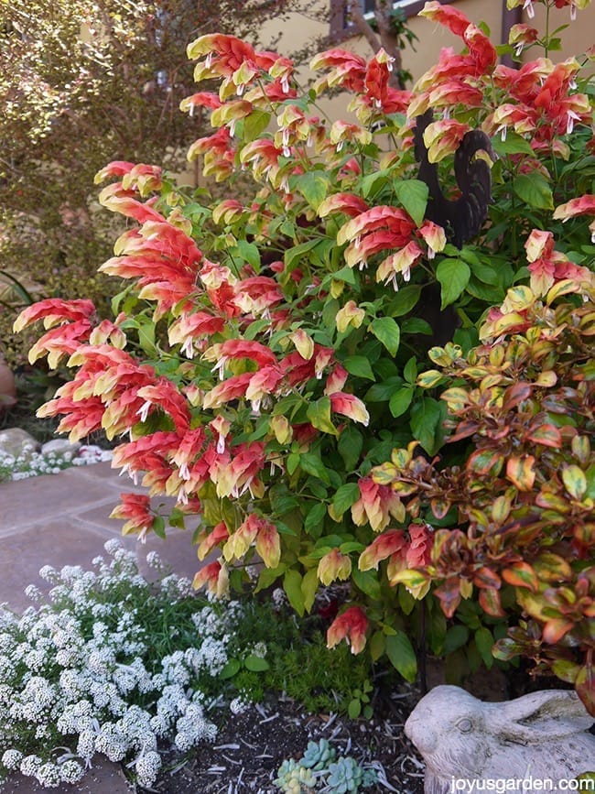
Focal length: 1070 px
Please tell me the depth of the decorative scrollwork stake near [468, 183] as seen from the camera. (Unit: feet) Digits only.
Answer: 5.5
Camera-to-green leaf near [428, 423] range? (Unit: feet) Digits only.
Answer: 5.4
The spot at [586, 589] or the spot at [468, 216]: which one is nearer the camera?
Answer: spot at [586, 589]
